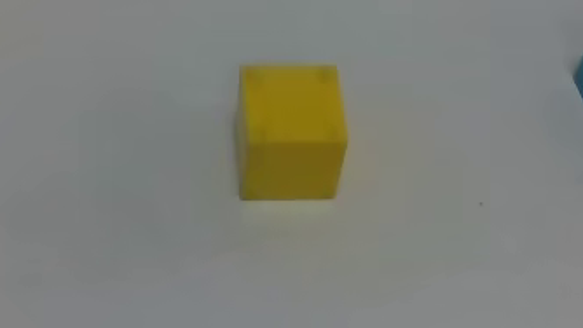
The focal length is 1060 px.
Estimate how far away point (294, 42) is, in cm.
49.8
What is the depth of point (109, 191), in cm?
43.9
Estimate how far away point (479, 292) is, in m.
0.423
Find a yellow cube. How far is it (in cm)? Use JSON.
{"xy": [292, 133], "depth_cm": 41.1}
